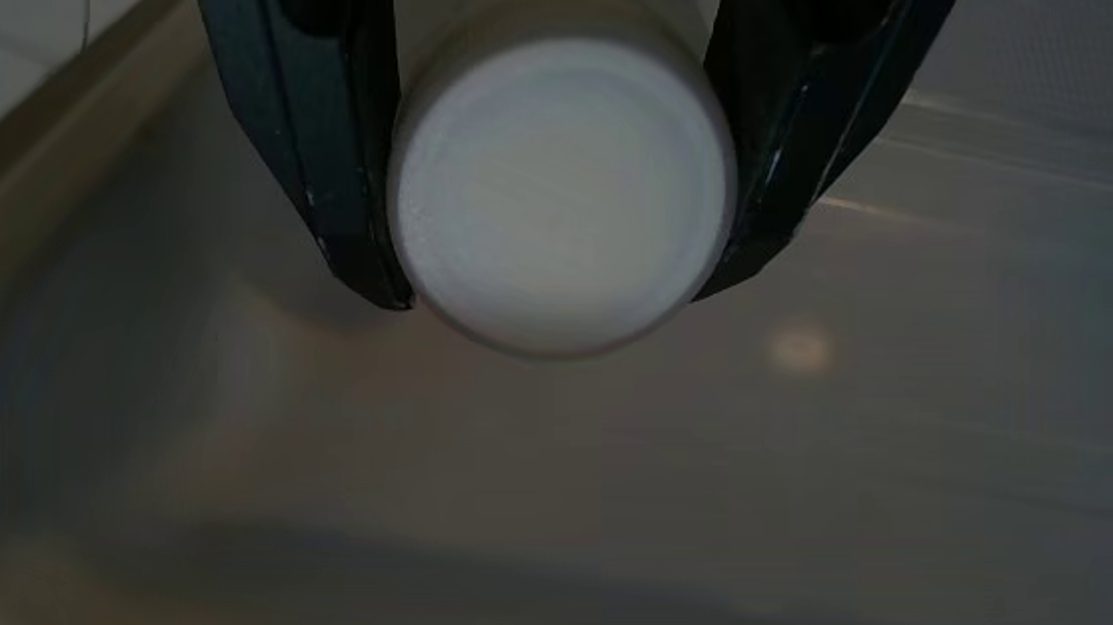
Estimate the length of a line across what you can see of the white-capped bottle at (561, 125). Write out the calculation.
Real span ≈ 3.1 cm
Edges: (398, 125), (726, 125)
Apparent span = 726 - 398 = 328 px
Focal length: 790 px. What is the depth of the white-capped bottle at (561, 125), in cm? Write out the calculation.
Depth = focal length × real span / apparent span = 790 × 3.1 / 328 = 7.5 cm
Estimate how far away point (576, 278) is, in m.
0.082
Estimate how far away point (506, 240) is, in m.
0.080
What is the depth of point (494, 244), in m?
0.080
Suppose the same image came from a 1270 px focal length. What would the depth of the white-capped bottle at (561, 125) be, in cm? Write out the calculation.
Depth = focal length × real span / apparent span = 1270 × 3.1 / 328 = 12.0 cm
